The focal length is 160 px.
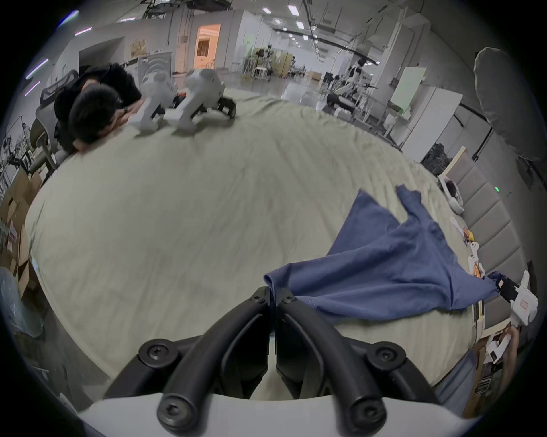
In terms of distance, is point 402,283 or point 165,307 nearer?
point 165,307

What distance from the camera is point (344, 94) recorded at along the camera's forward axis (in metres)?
2.861

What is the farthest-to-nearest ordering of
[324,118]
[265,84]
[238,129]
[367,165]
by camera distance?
[265,84] > [324,118] > [367,165] > [238,129]

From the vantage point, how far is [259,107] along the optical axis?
0.549m

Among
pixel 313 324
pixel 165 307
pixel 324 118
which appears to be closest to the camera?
pixel 313 324

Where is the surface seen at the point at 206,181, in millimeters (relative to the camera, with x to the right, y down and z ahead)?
(-113, -65, 257)

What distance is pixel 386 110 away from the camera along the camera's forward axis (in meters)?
2.909

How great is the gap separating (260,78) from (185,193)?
221.93 inches

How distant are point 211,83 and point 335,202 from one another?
0.431 meters

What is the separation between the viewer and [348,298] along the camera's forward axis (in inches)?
7.12

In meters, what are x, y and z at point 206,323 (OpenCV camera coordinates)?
(-0.071, 0.111, 0.139)

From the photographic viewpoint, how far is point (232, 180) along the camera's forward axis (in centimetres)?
26.8

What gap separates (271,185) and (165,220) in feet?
0.599

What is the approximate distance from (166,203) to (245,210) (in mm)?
125

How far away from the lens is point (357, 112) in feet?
10.652

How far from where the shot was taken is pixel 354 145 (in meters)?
0.520

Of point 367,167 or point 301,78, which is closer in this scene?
point 367,167

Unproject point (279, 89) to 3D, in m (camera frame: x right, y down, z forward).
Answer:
(0.177, -3.426, 3.351)

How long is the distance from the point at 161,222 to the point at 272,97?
85.8cm

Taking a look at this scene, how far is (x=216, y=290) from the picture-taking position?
163mm

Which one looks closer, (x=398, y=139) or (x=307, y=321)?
(x=307, y=321)

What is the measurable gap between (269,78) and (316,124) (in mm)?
5779

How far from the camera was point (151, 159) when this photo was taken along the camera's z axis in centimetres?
26.6
